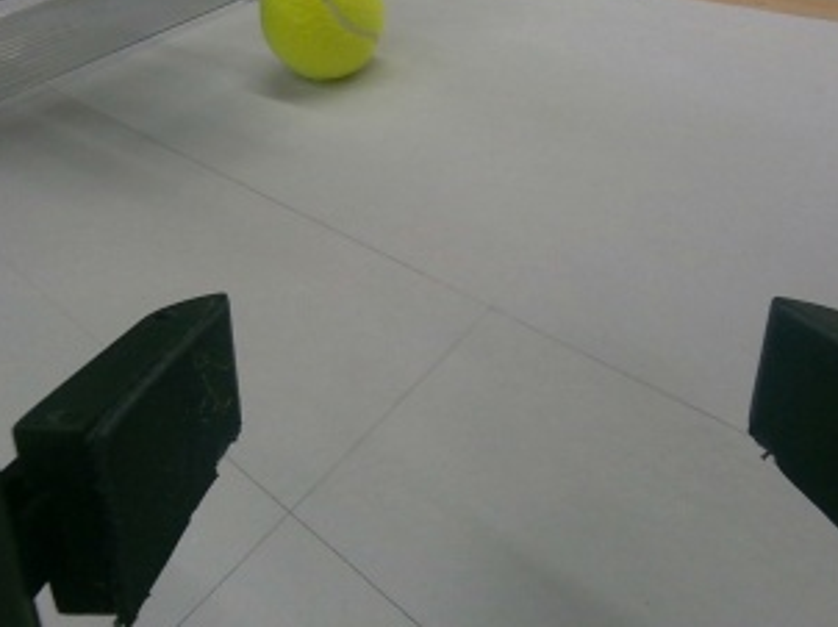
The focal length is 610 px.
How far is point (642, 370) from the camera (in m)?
0.187
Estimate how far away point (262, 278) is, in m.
0.231
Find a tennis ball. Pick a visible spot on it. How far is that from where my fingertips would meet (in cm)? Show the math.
Where the fingertips would meet: at (485, 328), depth ≈ 11.2 cm
Tennis ball: at (323, 9), depth ≈ 30.4 cm
Forward = object depth - fingertip depth = 30.4 - 11.2 = 19.2 cm
Right of the fingertips ≈ -6.6 cm
Down from the fingertips ≈ -15.0 cm
Distance = √(forward² + right² + down²) = √(19.2² + (-6.6)² + (-15.0)²) = 25.2 cm
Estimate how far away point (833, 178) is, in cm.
24.6
